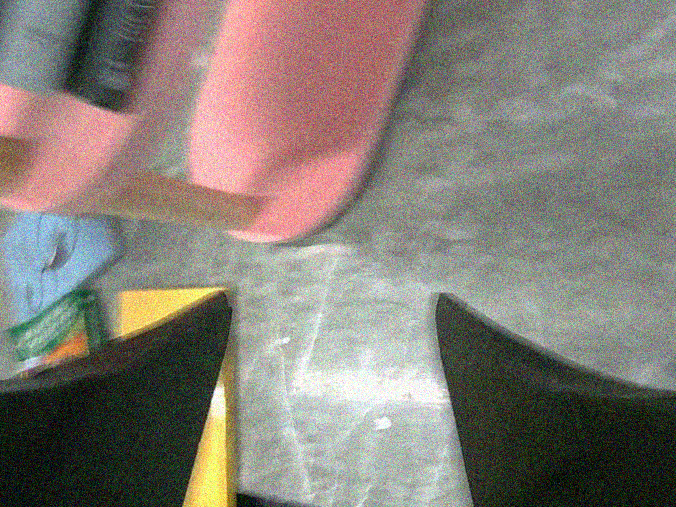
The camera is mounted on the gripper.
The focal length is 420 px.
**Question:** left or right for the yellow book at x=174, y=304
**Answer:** left

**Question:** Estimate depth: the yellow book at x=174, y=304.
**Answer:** 0.401 m

